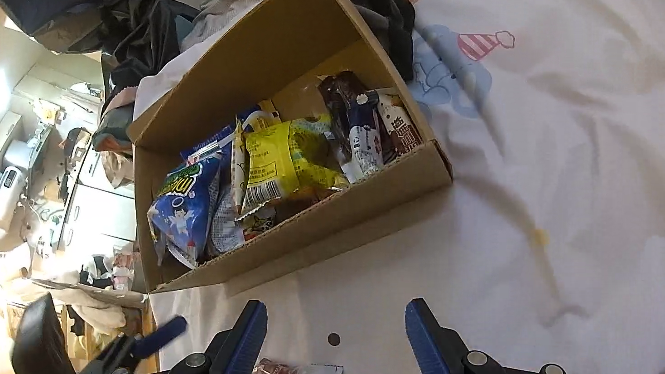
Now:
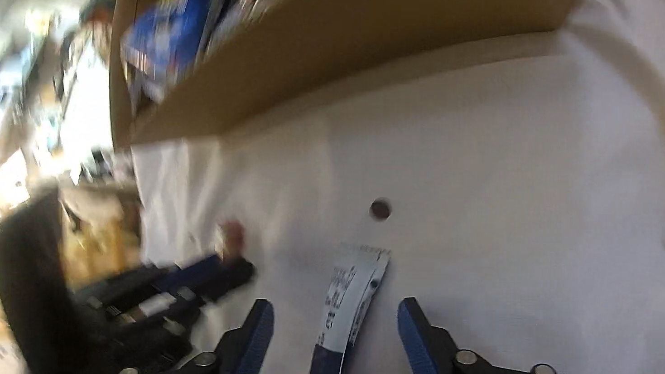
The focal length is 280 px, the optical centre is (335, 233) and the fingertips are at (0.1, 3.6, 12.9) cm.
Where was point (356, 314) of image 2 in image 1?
out of view
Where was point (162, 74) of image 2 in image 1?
[184, 245]
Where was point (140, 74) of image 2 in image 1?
[165, 236]
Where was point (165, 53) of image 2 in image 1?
[184, 229]
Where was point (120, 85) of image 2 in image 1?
[147, 238]
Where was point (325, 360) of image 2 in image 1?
out of view
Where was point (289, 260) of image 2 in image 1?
out of view
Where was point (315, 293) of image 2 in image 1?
out of view
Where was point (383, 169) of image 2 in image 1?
[334, 313]
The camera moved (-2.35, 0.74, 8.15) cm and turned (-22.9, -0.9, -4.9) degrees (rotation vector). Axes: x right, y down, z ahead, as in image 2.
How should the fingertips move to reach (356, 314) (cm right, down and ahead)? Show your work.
Match in image 1: out of view, so can't triangulate
Estimated depth: about 13.6 cm
Right of the camera = (x - centre x) * depth / focal length = (356 - 335) * 13.6 / 280 = 1.0 cm
Down from the camera = (y - centre y) * depth / focal length = (314 - 233) * 13.6 / 280 = 3.9 cm
From the fingertips = (right, down, depth) - fingertips = (1.0, 3.9, 13.6) - (0.1, 3.6, 12.9) = (0.9, 0.3, 0.7) cm
Between the fingers? maybe
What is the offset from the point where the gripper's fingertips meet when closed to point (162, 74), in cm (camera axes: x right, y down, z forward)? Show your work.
Match in image 1: (184, 245)
Lens distortion: too large to triangulate
Estimated depth: about 11.8 cm
Right of the camera: about -9.9 cm
Down from the camera: about -9.1 cm
From the fingertips = (right, down, depth) - fingertips = (-9.9, -9.1, 11.8) - (0.1, 3.6, 12.9) = (-10.0, -12.7, -1.1) cm
Between the fingers? no
